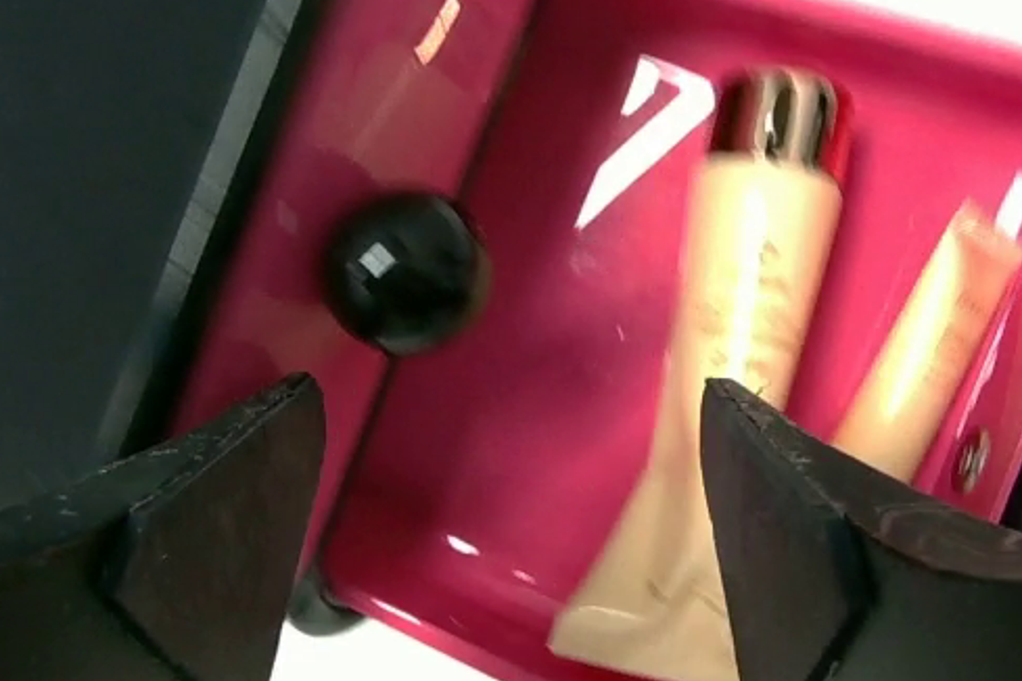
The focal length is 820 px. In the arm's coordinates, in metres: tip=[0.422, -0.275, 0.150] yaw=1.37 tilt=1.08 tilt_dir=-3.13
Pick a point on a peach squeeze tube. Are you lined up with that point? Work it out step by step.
Peach squeeze tube: at (742, 337)
Going straight down, the gripper lands at: (617, 405)
Error right in the image ≈ 0.036 m
Error up in the image ≈ 0.014 m
Image right, in the arm's axes = (cos(yaw), sin(yaw)) = (cos(1.37), sin(1.37)) = (0.199, 0.980)
Image up, in the arm's axes = (-sin(yaw), cos(yaw)) = (-0.980, 0.199)
Move = error right × image right + error up × image up = 0.036 × (0.199, 0.980) + 0.014 × (-0.980, 0.199) = (-0.007, 0.038) m
Goal = tip + move = (0.422, -0.275) + (-0.007, 0.038) = (0.415, -0.237) m
Distance to move = √((-0.007)² + 0.038²) = 0.039 m
Lined up (within 0.02 m)? 0.039 ≥ 0.02, so no
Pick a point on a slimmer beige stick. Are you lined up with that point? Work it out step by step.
Slimmer beige stick: at (941, 337)
Going straight down, the gripper lands at: (617, 405)
Error right in the image ≈ 0.077 m
Error up in the image ≈ 0.014 m
Image right, in the arm's axes = (cos(yaw), sin(yaw)) = (cos(1.37), sin(1.37)) = (0.199, 0.980)
Image up, in the arm's axes = (-sin(yaw), cos(yaw)) = (-0.980, 0.199)
Move = error right × image right + error up × image up = 0.077 × (0.199, 0.980) + 0.014 × (-0.980, 0.199) = (0.002, 0.078) m
Goal = tip + move = (0.422, -0.275) + (0.002, 0.078) = (0.424, -0.197) m
Distance to move = √(0.002² + 0.078²) = 0.078 m
Lined up (within 0.02 m)? 0.078 ≥ 0.02, so no
